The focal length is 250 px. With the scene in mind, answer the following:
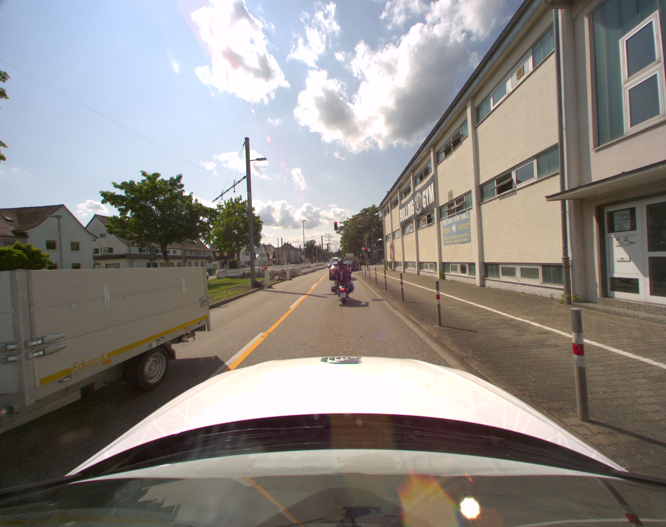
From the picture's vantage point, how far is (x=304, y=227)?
4292cm

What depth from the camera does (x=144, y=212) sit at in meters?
21.0

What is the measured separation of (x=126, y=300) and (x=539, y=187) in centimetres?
982

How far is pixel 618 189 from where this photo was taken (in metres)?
5.34

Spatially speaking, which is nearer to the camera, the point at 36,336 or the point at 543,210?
the point at 36,336

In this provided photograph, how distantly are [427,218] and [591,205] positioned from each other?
1033cm

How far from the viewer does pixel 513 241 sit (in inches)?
338

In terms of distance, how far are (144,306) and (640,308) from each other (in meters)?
8.68

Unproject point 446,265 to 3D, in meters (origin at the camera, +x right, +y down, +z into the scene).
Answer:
(6.30, 0.19, 14.43)

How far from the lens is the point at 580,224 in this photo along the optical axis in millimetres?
6195

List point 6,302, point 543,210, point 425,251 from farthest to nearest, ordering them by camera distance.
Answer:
point 425,251
point 543,210
point 6,302

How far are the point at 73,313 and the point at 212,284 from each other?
223cm

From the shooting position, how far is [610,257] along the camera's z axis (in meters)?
5.69

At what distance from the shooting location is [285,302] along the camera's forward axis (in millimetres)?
9875

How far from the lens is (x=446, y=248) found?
14042mm

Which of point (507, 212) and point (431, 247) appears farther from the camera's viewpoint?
point (431, 247)

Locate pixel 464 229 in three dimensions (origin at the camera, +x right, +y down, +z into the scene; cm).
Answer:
(602, -152, 1183)

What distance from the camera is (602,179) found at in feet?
18.7

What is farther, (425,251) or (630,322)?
(425,251)

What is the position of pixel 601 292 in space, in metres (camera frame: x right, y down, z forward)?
(6.14, 0.69, 5.80)

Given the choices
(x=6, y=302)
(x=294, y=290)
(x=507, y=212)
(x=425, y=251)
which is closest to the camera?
(x=6, y=302)

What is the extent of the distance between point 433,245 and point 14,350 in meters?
16.6

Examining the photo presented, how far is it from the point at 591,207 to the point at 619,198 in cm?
60
